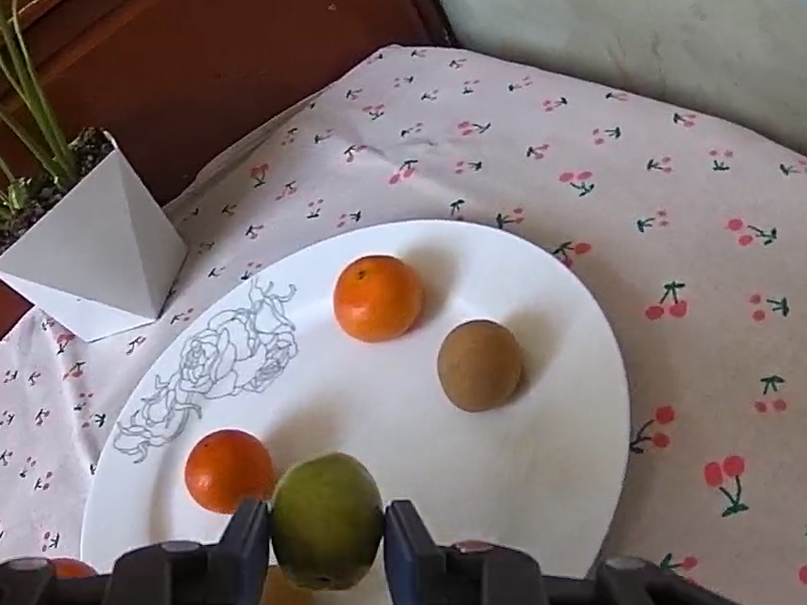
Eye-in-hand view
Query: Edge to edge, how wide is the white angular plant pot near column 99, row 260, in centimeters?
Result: 8.2 centimeters
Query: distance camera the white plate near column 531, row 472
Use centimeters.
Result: 19.2 centimeters
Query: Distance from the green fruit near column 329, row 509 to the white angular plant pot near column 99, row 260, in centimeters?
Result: 23.9 centimeters
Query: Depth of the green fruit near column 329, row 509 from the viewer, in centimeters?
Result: 13.3 centimeters
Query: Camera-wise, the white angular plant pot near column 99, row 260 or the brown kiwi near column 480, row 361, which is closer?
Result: The brown kiwi
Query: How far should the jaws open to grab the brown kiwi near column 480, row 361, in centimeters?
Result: 2.7 centimeters
